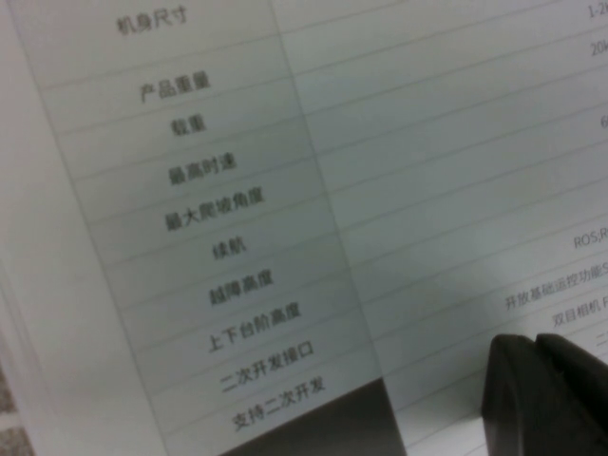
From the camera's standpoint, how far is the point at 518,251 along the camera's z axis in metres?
0.122

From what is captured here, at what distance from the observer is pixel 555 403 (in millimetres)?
84

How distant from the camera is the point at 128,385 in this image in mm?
104

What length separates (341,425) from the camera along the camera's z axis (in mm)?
114

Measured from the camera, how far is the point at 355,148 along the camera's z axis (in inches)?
4.44

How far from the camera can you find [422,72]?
0.378 feet

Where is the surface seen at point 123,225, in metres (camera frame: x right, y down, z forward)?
(-0.032, -0.002, 0.103)

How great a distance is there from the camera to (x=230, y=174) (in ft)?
0.352

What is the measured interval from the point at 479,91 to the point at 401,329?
51 mm

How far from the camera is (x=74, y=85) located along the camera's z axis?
0.101 metres

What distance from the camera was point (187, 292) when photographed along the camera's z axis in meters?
0.106

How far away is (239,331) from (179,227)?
2.3 centimetres

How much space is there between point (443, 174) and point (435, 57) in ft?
0.077

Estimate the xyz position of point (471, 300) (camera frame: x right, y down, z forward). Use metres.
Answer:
(0.035, 0.013, 0.116)

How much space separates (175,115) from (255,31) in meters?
0.022

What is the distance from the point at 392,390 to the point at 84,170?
0.239 feet

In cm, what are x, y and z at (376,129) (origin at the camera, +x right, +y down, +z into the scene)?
(1.5, -2.1, 11.4)
